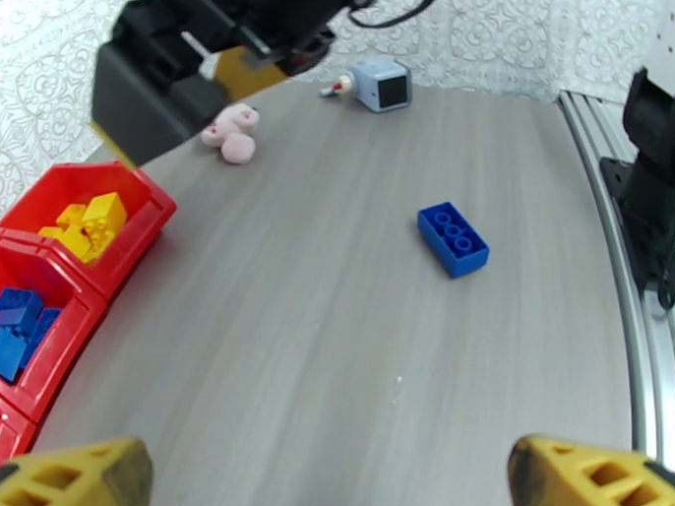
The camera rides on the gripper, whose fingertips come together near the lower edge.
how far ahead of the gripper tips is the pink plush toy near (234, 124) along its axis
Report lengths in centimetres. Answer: Around 43.0 centimetres.
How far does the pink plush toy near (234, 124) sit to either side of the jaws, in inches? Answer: 4.0 inches to the left.
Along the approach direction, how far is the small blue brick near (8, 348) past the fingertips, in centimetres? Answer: Around 14.7 centimetres.
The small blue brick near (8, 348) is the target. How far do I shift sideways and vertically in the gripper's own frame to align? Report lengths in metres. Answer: 0.270 metres to the left, 0.099 metres down.
